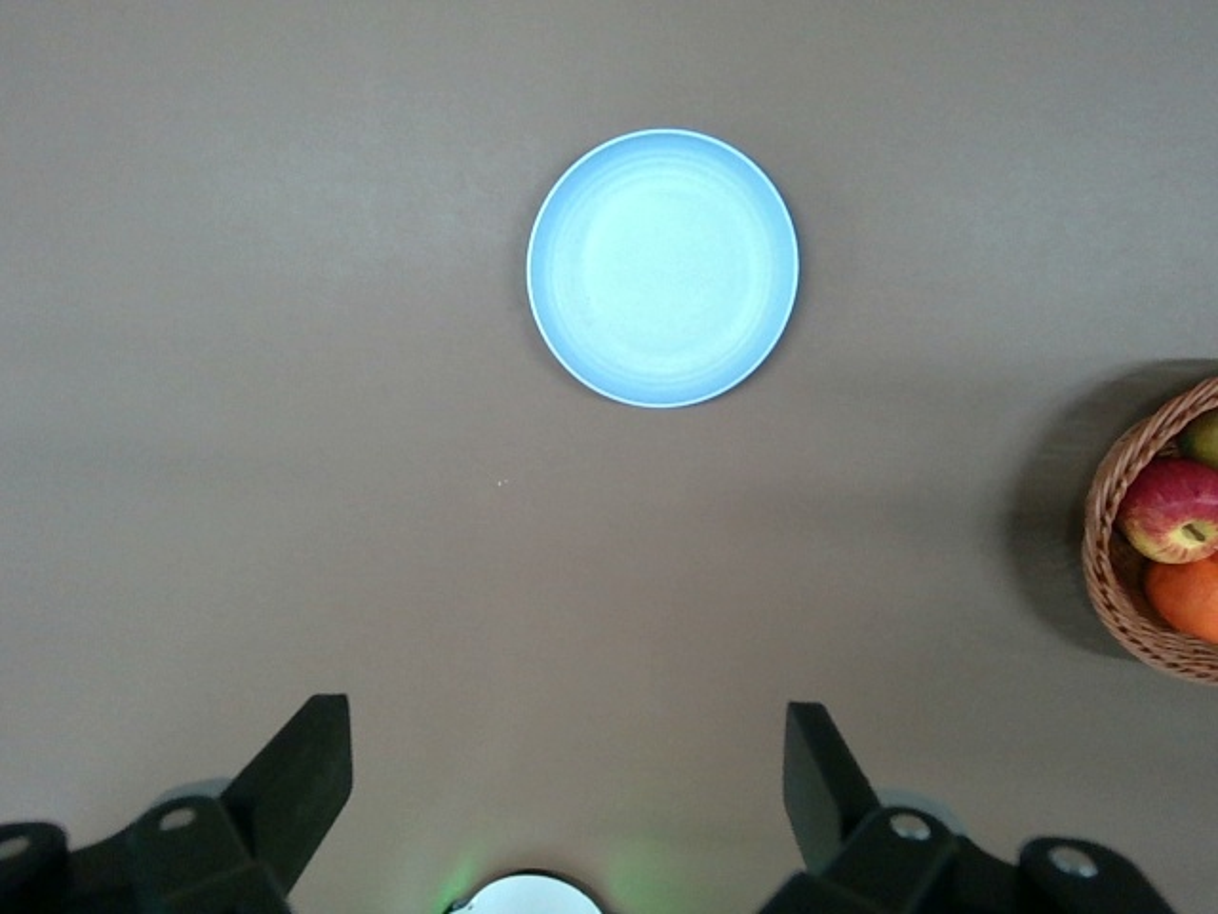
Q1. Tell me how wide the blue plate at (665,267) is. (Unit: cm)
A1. ~20.0 cm.

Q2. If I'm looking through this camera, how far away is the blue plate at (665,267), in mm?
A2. ~555 mm.

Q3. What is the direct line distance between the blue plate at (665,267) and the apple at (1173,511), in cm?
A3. ~39.3 cm.

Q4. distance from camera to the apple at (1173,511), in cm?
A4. ~50.1 cm.

